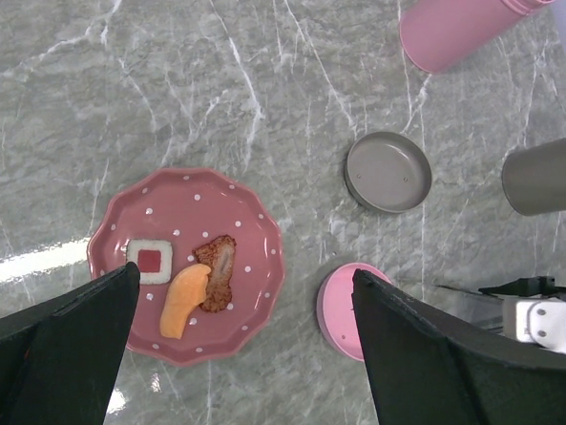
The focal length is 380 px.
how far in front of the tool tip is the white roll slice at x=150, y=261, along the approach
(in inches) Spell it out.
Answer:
five inches
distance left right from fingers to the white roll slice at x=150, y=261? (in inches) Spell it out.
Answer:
left by four inches
